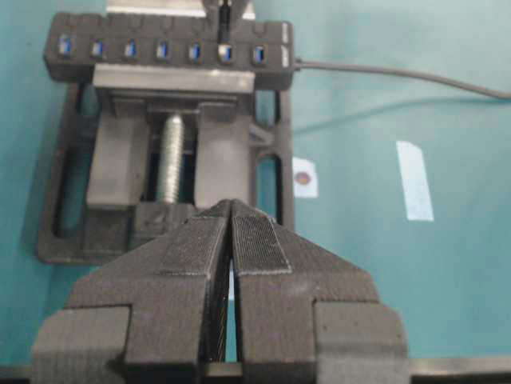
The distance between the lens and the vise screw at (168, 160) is 12 inches.
